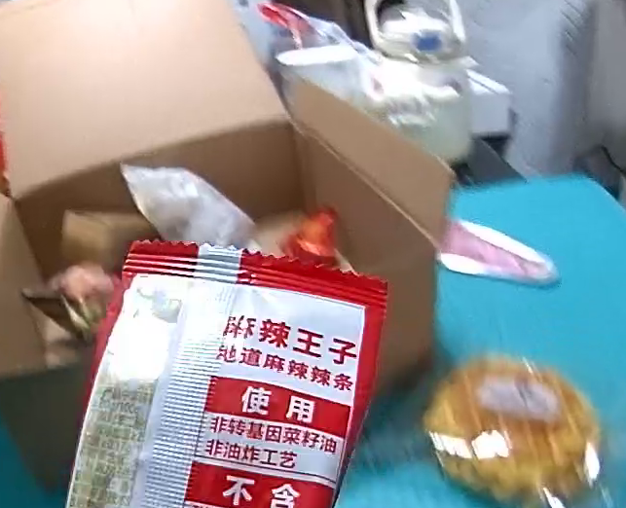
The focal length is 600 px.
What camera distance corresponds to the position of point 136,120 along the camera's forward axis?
0.459m

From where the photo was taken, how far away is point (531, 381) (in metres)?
0.279

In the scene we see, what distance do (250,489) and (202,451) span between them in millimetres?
11

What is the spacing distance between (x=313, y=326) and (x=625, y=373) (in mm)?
278

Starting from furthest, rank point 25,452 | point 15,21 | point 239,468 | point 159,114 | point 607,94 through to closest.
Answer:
point 607,94 > point 15,21 > point 159,114 > point 25,452 > point 239,468

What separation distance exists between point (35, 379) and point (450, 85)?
46.4cm

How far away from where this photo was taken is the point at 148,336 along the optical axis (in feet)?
0.379

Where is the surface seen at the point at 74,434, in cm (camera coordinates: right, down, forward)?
(-11.4, 8.6, 26.3)

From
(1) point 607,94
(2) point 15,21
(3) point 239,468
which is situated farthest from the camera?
(1) point 607,94

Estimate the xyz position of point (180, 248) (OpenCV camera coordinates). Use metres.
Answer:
(-0.029, -0.001, 0.129)

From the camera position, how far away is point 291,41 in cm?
80.9

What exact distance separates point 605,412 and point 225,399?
266 millimetres

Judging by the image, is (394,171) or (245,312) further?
(394,171)

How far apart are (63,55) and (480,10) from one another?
0.589m

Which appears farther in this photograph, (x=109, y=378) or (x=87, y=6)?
(x=87, y=6)

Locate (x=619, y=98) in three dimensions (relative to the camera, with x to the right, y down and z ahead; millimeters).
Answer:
(1096, -582, 1880)

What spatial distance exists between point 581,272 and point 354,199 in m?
0.172

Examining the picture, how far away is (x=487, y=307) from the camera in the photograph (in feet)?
1.263

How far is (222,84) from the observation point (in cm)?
48.2

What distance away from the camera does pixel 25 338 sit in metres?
0.341

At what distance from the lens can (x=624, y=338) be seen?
343mm

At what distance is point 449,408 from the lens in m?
0.275

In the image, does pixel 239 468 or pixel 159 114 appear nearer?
pixel 239 468
